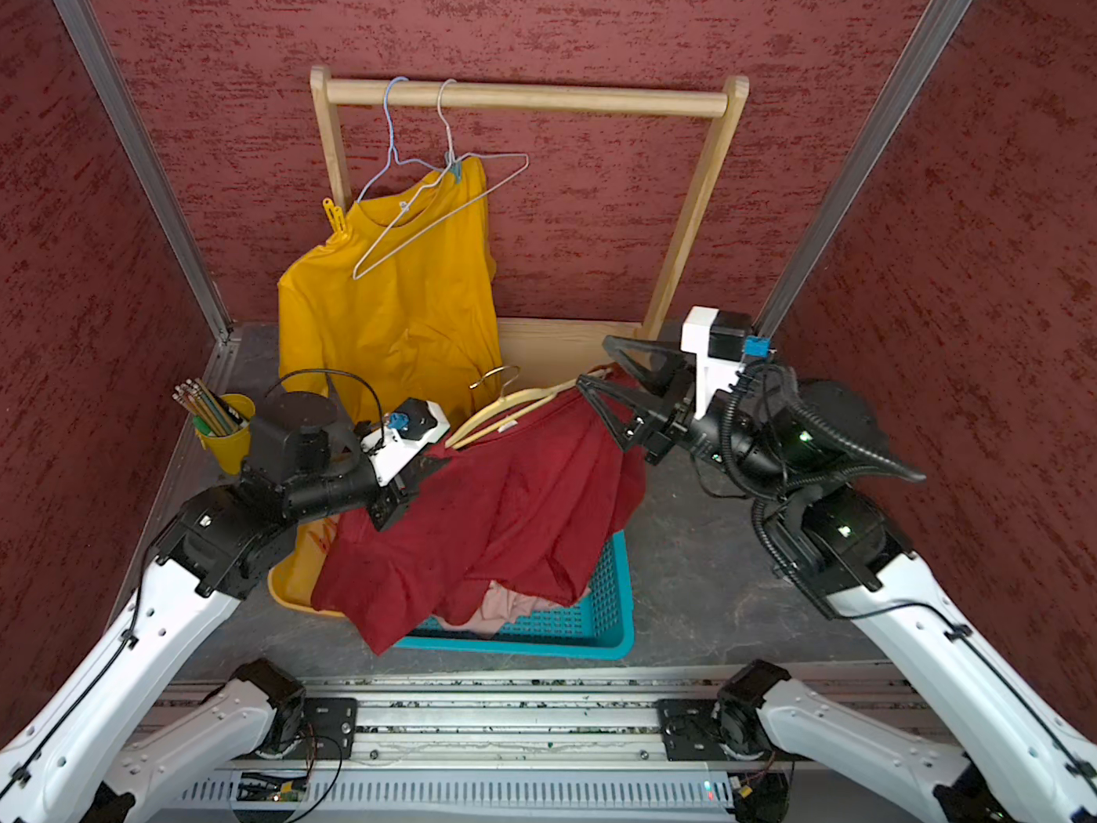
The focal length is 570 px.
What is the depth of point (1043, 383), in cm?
66.8
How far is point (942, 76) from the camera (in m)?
0.809
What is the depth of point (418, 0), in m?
0.774
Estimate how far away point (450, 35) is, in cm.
80.8
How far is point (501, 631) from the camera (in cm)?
82.7
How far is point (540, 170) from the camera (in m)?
0.963
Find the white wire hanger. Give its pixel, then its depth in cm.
(476, 197), 91.7 cm
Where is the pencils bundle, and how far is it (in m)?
(197, 397), 0.895 m
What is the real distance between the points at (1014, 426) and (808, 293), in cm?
47.9
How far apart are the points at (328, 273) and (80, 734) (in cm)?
54.6
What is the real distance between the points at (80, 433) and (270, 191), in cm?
50.2
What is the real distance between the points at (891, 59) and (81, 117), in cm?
119.4
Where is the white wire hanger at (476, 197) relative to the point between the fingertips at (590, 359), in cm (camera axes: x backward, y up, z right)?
-37.0, 27.5, -10.6
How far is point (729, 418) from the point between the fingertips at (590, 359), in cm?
13.3
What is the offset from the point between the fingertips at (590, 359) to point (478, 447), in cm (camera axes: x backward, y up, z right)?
-10.2, -9.7, -10.6
